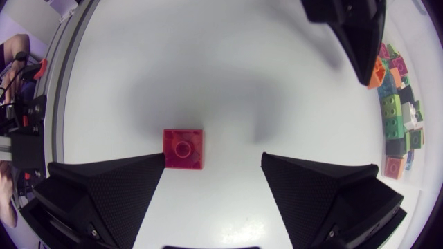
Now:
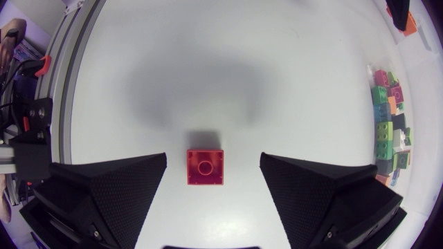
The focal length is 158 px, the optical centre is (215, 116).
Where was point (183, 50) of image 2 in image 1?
[158, 39]
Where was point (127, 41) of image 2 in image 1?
[111, 38]
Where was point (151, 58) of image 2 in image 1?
[130, 50]
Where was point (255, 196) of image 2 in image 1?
[238, 185]
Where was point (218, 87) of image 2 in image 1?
[190, 67]
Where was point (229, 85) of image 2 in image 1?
[202, 64]
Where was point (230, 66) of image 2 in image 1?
[202, 46]
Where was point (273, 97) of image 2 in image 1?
[250, 72]
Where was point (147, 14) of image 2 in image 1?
[129, 13]
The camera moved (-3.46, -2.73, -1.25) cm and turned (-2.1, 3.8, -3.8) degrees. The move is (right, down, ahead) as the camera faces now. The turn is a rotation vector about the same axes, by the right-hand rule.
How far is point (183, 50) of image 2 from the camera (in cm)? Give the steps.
In image 1: (158, 39)
Lens distortion: too large to triangulate
Depth by eye ≈ 16.7 cm
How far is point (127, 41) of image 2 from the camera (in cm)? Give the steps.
In image 1: (111, 38)
Lens distortion: too large to triangulate
Depth by eye ≈ 16.7 cm
